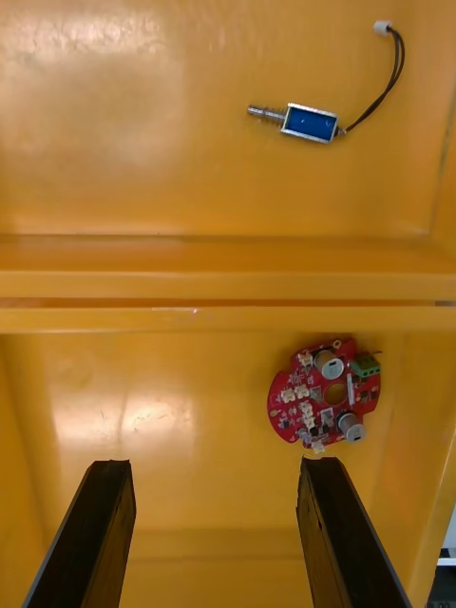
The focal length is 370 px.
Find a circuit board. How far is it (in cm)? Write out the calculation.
Pixel: (315, 389)
Edges: (280, 436), (365, 351)
Size in the image = √((365 − 280)² + (436 − 351)²) = 120 px
Actual size ≈ 9.1 cm
Depth = focal length × actual size / size in the image = 370 × 9.1 / 120 = 28.1 cm
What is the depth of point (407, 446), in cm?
28.2
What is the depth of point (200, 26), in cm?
20.7
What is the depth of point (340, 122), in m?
0.225
